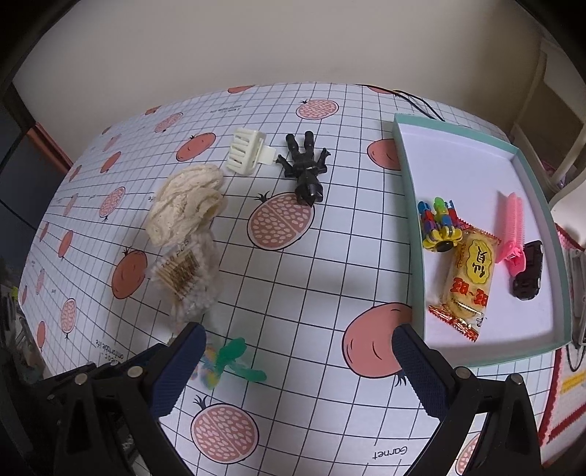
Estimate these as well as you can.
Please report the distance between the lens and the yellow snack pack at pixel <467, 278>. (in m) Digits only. 0.146
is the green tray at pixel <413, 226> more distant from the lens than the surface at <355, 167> nope
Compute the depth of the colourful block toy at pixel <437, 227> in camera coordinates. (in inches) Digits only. 6.4
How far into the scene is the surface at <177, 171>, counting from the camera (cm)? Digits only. 27.9
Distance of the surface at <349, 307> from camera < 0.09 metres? nope
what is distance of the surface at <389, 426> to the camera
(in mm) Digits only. 134
